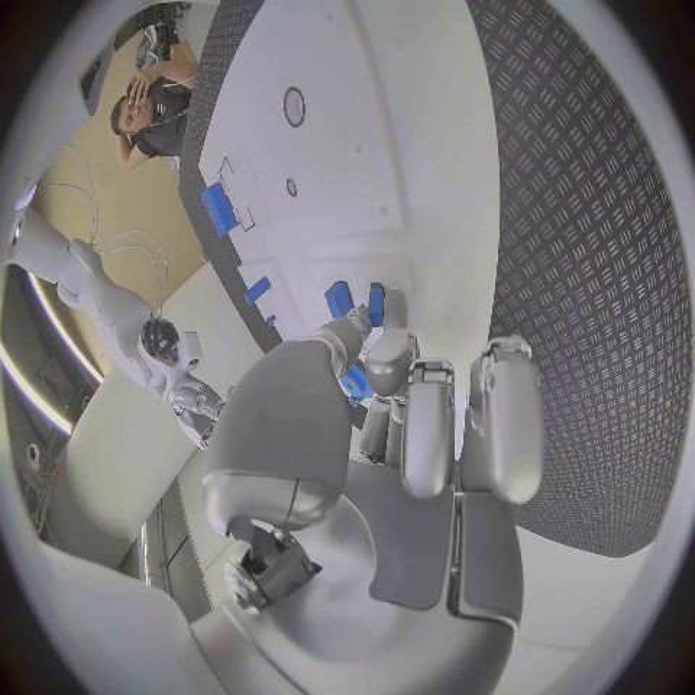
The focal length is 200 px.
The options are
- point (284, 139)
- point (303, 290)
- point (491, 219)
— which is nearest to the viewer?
point (491, 219)

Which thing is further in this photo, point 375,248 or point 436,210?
point 375,248

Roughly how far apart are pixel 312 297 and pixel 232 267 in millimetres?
312

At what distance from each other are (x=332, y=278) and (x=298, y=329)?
139 mm

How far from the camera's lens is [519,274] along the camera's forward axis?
84mm

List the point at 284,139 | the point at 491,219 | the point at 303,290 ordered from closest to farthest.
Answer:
the point at 491,219 < the point at 284,139 < the point at 303,290

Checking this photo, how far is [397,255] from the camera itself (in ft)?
0.389

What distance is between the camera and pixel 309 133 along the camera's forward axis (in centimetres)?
9.7

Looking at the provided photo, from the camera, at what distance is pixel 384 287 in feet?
0.453

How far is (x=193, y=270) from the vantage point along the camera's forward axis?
136.9 cm

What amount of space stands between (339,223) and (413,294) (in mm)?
66

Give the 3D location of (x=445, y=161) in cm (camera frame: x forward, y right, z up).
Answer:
(7.1, 4.4, 7.1)

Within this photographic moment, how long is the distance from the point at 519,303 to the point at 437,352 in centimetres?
6.8

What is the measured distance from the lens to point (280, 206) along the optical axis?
0.525 feet

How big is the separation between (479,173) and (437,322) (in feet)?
0.268

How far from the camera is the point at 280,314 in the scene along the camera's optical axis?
307 mm

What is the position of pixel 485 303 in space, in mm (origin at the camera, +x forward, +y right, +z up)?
(100, 79, 22)

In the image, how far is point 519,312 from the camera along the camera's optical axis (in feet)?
0.308

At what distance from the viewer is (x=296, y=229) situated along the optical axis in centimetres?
16.5

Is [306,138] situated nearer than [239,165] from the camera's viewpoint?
Yes

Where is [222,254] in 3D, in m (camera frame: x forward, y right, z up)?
(0.397, -0.314, 0.186)

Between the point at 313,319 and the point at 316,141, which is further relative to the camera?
the point at 313,319

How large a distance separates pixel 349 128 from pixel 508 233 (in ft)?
0.317
